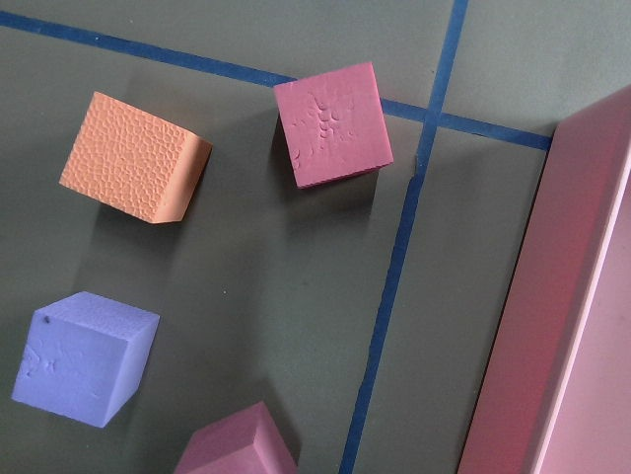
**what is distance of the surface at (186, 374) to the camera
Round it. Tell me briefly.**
Maybe 34 cm.

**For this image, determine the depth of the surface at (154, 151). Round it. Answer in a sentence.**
I'd estimate 27 cm.

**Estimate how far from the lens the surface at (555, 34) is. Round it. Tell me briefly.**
Maybe 32 cm.

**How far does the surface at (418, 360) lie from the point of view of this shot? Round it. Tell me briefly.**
34 cm, roughly.

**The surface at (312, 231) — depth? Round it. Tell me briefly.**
33 cm.

